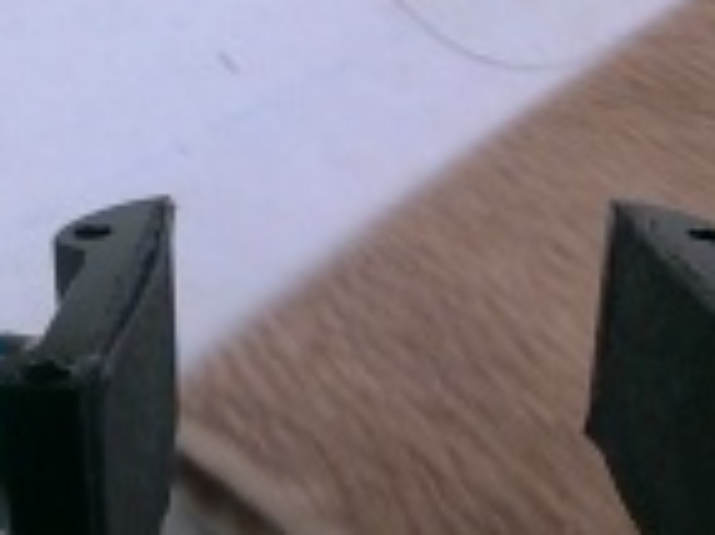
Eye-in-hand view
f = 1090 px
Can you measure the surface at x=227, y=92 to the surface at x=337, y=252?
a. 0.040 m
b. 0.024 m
a
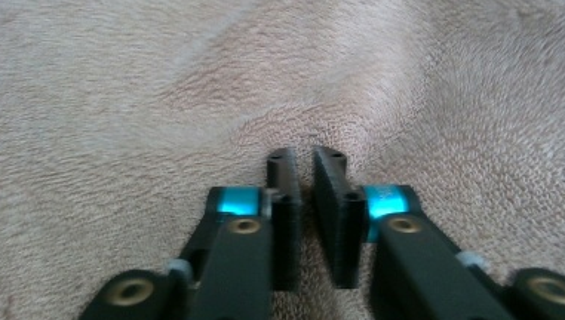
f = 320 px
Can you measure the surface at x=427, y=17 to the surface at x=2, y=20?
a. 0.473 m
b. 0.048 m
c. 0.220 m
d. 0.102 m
c
